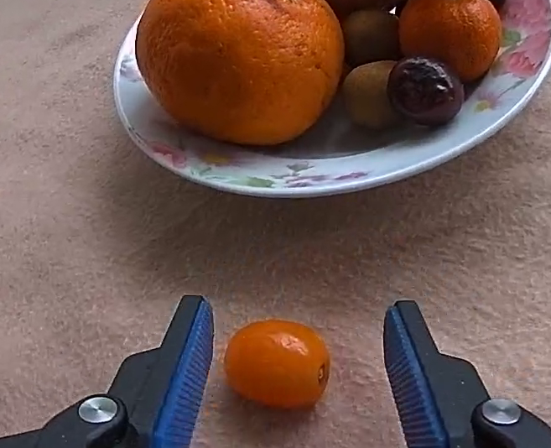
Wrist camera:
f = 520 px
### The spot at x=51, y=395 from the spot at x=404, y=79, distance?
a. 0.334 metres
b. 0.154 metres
b

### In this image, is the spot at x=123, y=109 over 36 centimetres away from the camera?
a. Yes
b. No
b

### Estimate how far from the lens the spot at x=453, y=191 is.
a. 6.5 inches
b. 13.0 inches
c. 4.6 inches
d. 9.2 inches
a

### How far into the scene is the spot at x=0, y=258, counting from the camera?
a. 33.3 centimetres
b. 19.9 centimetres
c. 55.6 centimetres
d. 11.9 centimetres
b

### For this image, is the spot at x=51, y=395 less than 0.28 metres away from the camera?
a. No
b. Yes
b

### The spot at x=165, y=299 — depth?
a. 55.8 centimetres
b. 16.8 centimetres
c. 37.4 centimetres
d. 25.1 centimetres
b

